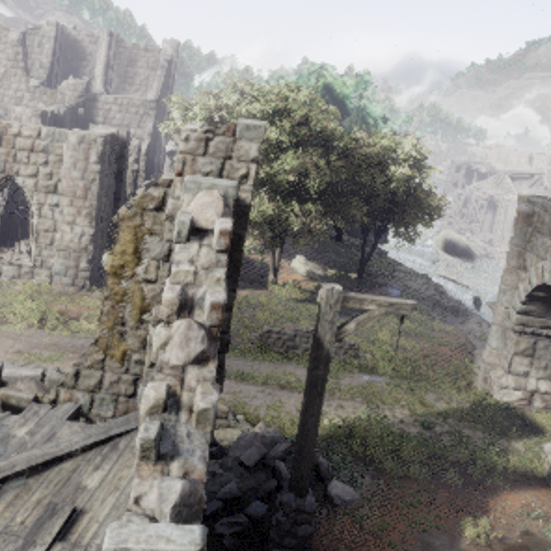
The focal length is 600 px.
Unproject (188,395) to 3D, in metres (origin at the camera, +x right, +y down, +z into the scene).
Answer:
(-1.00, 1.36, 7.17)

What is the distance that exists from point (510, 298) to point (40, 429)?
13989mm

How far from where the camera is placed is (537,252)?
1684 centimetres

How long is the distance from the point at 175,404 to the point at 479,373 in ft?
46.7

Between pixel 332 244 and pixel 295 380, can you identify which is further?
pixel 332 244

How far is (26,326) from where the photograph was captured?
18.7 metres

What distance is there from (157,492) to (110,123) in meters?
37.6

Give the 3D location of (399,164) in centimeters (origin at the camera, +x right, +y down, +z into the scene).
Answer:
(641, -580, 3020)

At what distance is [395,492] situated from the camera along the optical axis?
12.9 metres

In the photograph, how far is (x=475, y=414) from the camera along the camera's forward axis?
1637 centimetres

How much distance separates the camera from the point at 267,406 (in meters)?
15.4

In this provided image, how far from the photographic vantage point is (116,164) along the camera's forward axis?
25394mm

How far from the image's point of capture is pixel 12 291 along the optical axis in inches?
834

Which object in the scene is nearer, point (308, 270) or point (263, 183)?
point (263, 183)

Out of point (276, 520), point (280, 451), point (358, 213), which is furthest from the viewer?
point (358, 213)

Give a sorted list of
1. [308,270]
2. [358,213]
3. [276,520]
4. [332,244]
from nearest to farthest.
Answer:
1. [276,520]
2. [358,213]
3. [308,270]
4. [332,244]

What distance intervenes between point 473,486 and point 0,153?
1834 cm

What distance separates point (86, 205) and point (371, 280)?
16905 millimetres

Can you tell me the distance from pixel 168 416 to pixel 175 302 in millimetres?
1412

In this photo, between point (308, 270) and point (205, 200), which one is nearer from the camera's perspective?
point (205, 200)

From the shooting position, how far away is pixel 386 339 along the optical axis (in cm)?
2201

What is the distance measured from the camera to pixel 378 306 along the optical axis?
30.9 ft

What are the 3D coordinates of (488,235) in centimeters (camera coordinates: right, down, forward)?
(2856, -559, 7902)
